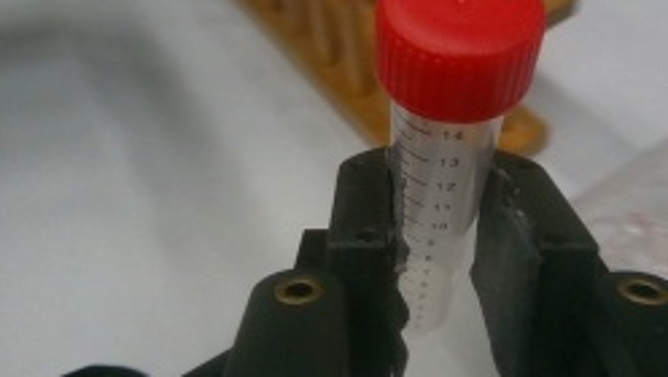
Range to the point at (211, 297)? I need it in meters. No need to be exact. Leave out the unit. 0.25
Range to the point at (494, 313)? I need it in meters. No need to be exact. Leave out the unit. 0.09
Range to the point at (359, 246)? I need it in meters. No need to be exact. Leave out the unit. 0.07
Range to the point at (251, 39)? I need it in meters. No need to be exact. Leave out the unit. 0.35
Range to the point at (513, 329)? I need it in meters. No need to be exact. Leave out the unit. 0.08
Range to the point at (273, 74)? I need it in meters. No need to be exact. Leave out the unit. 0.33
